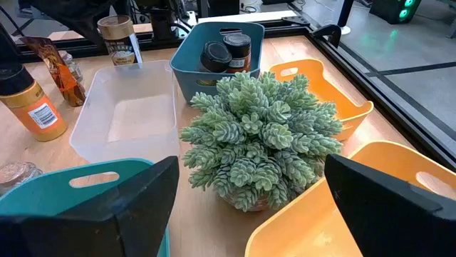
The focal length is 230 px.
In the camera view, is neither 'the gripper is right of the amber packet at column 41, row 46' nor 'the amber packet at column 41, row 46 is left of the gripper' false?

Yes

Viewed from the camera, which direction does the amber packet at column 41, row 46 move if it trades places with the green spiky plant: right or left?

Right

Suppose the green spiky plant is centered in the frame; which way should the camera turn to center the black cap at column 16, row 79 instead, left or right?

Left

Which of the amber packet at column 41, row 46 or the green spiky plant could the wrist camera touch with a shorter straight move?

The green spiky plant

Were the photo printed and hung upside down on a wall, which of the green spiky plant or the black cap at column 16, row 79 would be seen nearer the floor?

The black cap

Which half of the photo should I crop off to keep the black cap at column 16, row 79, left or right?

Right

